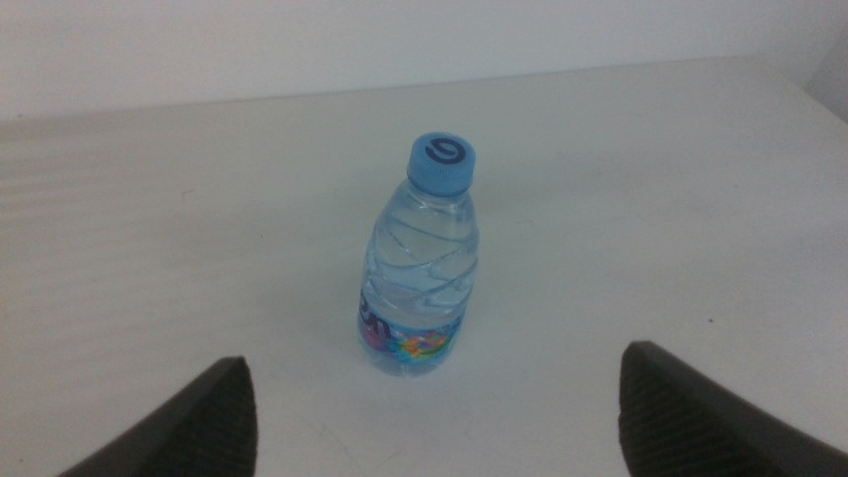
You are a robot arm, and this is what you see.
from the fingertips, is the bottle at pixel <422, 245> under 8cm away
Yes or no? no
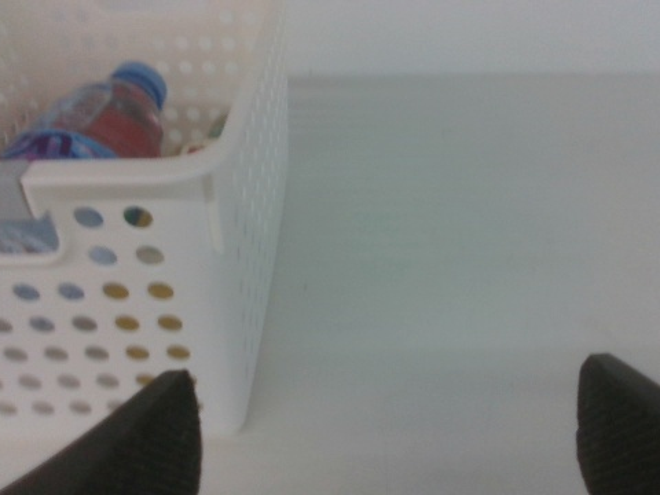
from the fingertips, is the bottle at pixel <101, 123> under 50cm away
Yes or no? yes
